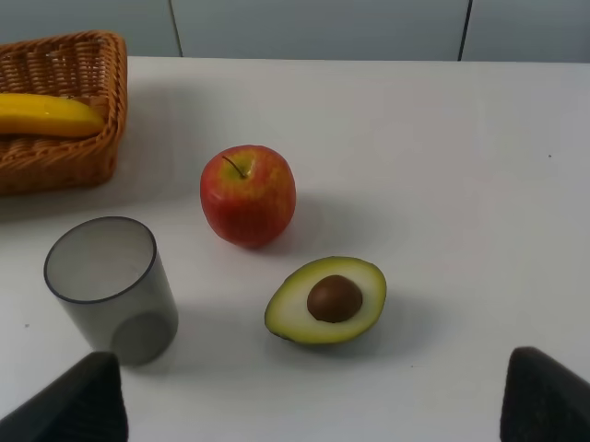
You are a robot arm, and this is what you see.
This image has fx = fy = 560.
How far away does the basket at pixel (88, 158) sit from the point where this was shot? I need it in cm. Digits only.
=> 50.5
What distance separates the banana at pixel (46, 117) from the camera? I need it in cm. Digits only.
=> 55.5
What is the depth value of the spot at pixel (412, 329)? I need it in cm. Digits only.
=> 43.1
Is the spot at pixel (245, 236) nearer the camera than the spot at pixel (219, 102), or is it the reverse?
=> spot at pixel (245, 236)
